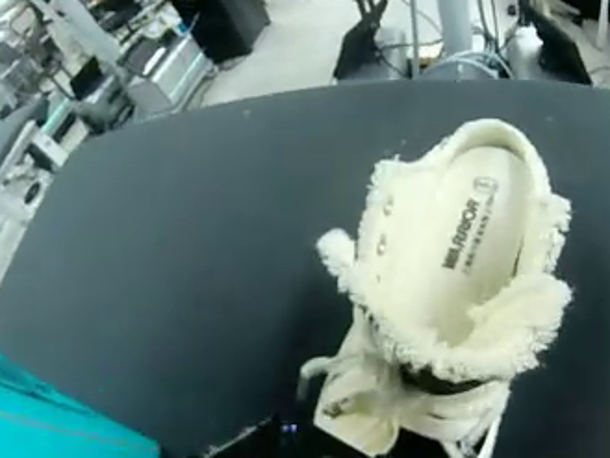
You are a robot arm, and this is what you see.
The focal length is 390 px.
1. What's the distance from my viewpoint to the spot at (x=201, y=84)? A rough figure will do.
79 in
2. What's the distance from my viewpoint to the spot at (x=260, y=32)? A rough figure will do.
87 in
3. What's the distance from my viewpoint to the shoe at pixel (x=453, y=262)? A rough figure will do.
8 in
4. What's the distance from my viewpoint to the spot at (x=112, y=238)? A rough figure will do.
15 in
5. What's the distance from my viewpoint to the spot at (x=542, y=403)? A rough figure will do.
7 in
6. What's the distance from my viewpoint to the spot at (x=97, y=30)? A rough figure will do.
66 in
